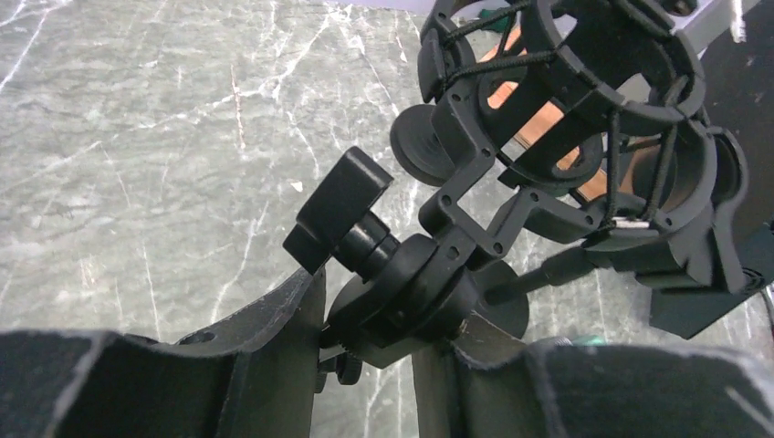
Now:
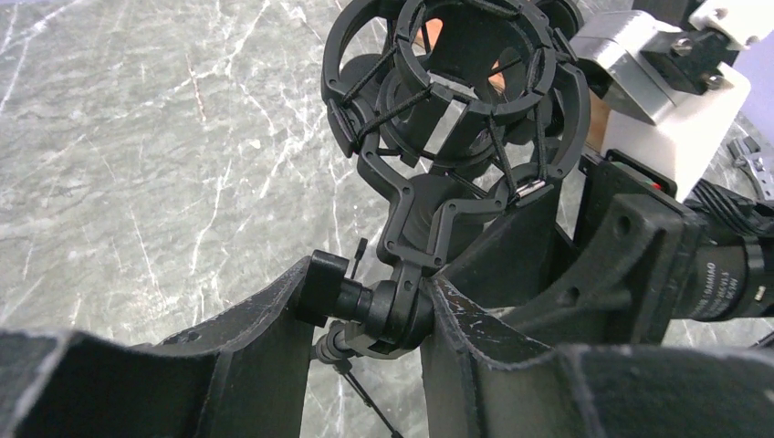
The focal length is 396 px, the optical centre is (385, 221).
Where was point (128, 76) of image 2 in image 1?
[161, 78]
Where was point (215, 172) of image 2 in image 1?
[249, 214]
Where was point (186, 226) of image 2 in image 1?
[208, 277]
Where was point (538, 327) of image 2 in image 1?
out of view
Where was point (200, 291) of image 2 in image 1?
hidden
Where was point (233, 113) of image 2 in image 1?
[276, 145]
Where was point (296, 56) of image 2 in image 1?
[350, 90]
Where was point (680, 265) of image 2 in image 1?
out of view
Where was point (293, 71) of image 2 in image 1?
[346, 107]
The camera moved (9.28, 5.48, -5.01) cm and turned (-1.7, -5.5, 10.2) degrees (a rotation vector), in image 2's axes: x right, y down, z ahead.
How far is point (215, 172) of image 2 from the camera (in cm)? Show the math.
Same point in image 1: (249, 214)
Lens distortion: small
Without the rotation = (249, 214) rotated by (1.7, 5.5, -10.2) degrees = (290, 223)
Shift in x = 290 - 215 = 75 px
Pixels from centre = 290 - 385 = -95 px
Depth = (focal length * move right - pixels from centre * move ahead) / shift = (396 * 9.28 - (-95) * (-5.01)) / 75 = (3674.88 - 475.95) / 75 = 3198.93 / 75 = 42.7 cm
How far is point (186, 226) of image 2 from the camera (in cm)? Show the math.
Same point in image 1: (208, 277)
Lens distortion: small
Without the rotation = (208, 277) rotated by (1.7, 5.5, -10.2) degrees = (263, 289)
Shift in x = 263 - 186 = 77 px
Pixels from centre = 263 - 385 = -122 px
Depth = (focal length * move right - pixels from centre * move ahead) / shift = (396 * 9.28 - (-122) * (-5.01)) / 77 = (3674.88 - 611.22) / 77 = 3063.66 / 77 = 39.8 cm
